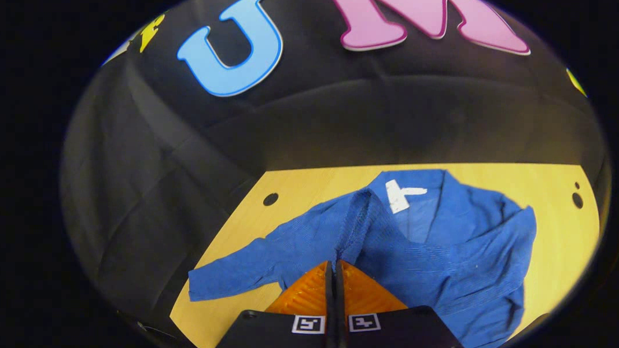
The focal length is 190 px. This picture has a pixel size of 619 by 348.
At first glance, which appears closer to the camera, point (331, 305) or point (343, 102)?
point (331, 305)

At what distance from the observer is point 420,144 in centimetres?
34.4

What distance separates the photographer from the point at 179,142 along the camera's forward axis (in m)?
0.558

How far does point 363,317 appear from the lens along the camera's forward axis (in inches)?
2.08

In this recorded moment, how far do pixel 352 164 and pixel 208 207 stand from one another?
0.626 m

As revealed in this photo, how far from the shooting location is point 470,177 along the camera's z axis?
286mm

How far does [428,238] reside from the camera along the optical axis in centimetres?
23.5

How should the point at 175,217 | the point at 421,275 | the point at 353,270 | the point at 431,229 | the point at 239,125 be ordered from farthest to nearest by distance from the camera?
the point at 175,217 > the point at 239,125 > the point at 431,229 > the point at 421,275 > the point at 353,270

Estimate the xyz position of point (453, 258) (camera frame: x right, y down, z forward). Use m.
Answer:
(0.202, 0.133, 0.177)

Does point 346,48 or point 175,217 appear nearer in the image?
point 346,48

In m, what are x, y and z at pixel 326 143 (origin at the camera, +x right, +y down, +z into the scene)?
(0.041, -0.087, 0.450)

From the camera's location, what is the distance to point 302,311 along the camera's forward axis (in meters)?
0.067

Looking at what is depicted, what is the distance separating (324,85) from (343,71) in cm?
5.4

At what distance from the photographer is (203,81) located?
38.8 centimetres

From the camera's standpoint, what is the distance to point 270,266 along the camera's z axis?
32.0cm

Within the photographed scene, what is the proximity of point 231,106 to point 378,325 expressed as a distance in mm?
545

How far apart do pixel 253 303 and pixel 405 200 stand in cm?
37.6
